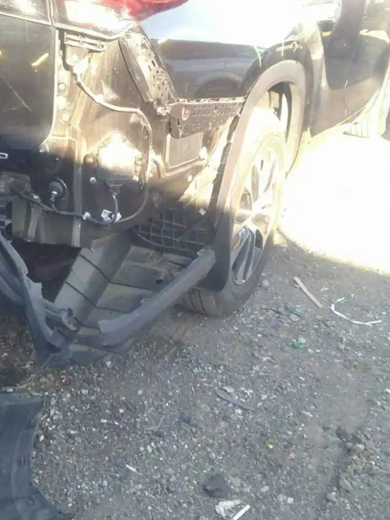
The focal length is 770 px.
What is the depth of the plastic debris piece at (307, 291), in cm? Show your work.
Opposite edges: (293, 276), (321, 308)
Physical span ≈ 22.0 cm
Apparent span = √((321 − 293)² + (308 − 276)²) = 43 px
Distance from the camera = focal length × physical span / apparent span = 770 × 22.0 / 43 = 394.0 cm
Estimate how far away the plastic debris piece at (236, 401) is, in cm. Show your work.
Opposite edges: (216, 389), (251, 411)
Physical span ≈ 16.7 cm
Apparent span = √((251 − 216)² + (411 − 389)²) = 41 px
Distance from the camera = focal length × physical span / apparent span = 770 × 16.7 / 41 = 313.6 cm
